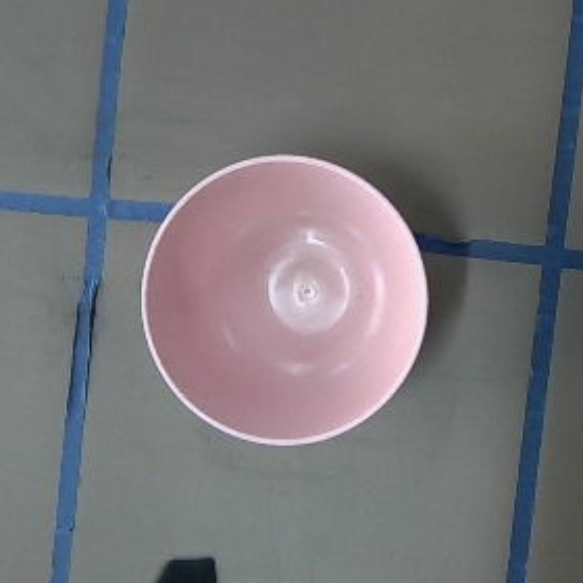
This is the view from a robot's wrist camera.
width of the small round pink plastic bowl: 134mm
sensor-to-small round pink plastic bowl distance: 497mm
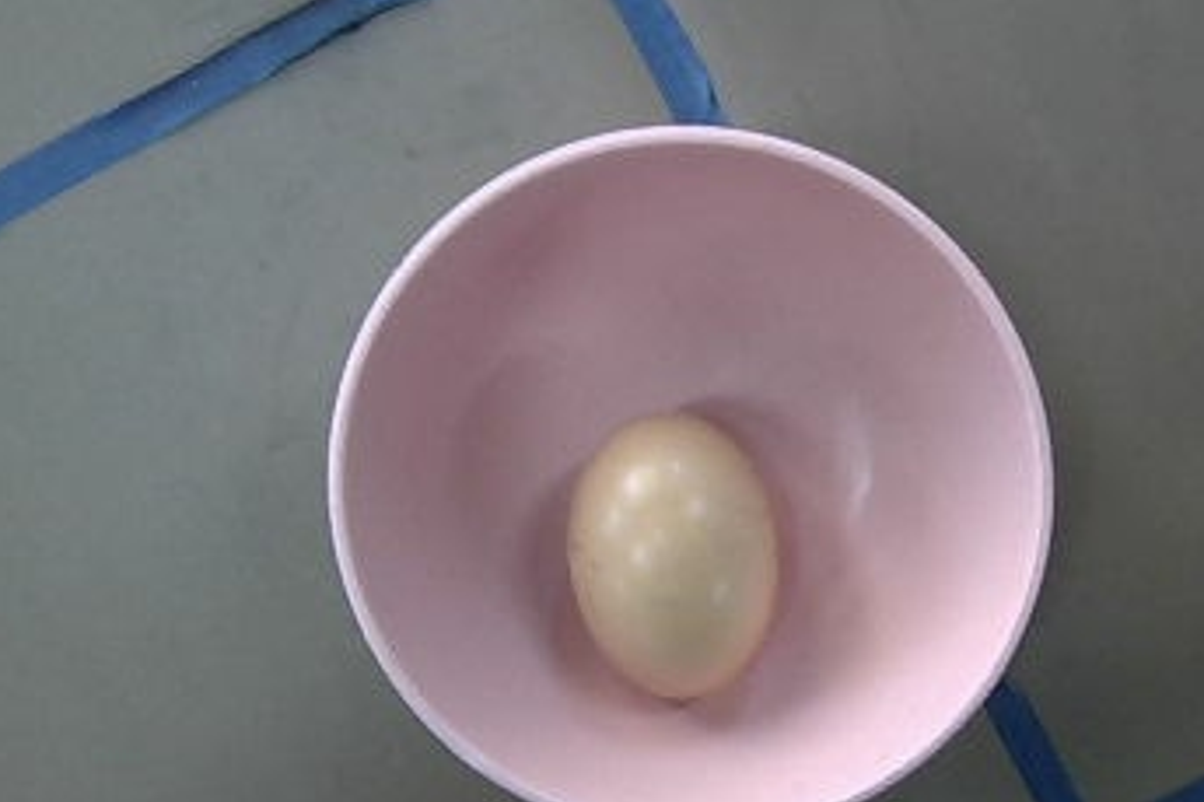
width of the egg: 42mm
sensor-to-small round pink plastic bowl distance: 338mm
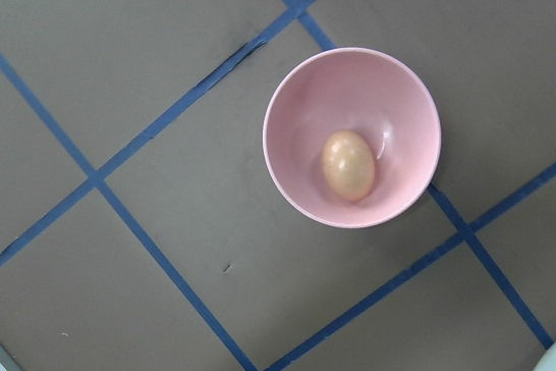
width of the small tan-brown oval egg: 42mm
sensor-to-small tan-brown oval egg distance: 377mm
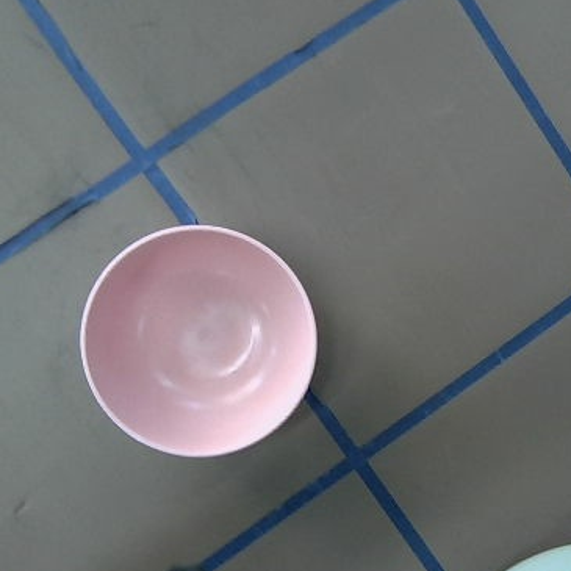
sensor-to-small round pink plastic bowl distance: 470mm
